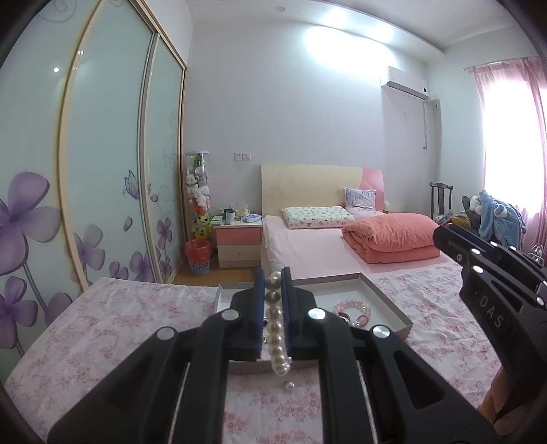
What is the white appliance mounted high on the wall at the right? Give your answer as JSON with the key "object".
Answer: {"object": "air conditioner"}
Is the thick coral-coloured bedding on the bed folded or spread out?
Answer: The coral-coloured bedding is folded.
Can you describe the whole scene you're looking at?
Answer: I'm looking across a table with a pink-and-white patterned surface, with a string of pearl-like beads hanging near my gripper and a tray behind it. Beyond the table is a bright bedroom with a bed, a bedside cabinet and a large wardrobe decorated with purple flowers. Daylight comes in through a window with pink curtains on the right.
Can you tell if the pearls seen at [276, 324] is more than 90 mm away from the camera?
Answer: yes
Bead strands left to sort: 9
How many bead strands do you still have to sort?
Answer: 9 bead strands
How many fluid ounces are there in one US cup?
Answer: 8 US fluid ounces
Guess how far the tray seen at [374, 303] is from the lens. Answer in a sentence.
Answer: Seen from the camera, the tray seen at [374, 303] lies at a depth of 380 mm.
